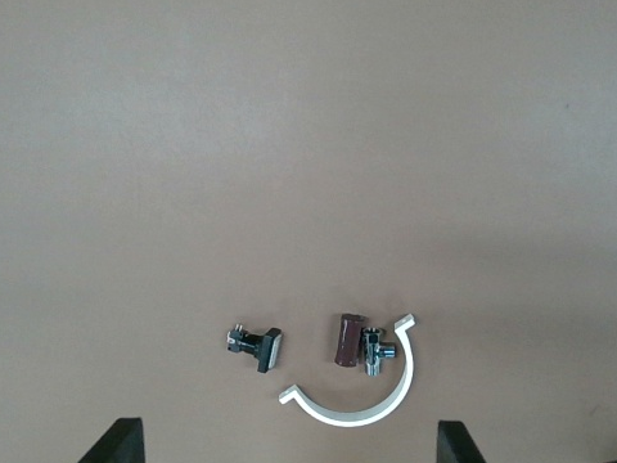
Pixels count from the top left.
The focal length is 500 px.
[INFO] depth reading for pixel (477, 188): 59 cm.
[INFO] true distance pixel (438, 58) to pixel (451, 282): 26 cm.
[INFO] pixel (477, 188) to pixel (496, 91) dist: 11 cm.
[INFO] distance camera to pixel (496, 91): 58 cm.
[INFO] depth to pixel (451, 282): 61 cm.
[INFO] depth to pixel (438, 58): 58 cm.
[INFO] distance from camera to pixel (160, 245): 63 cm.
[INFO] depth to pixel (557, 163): 58 cm.
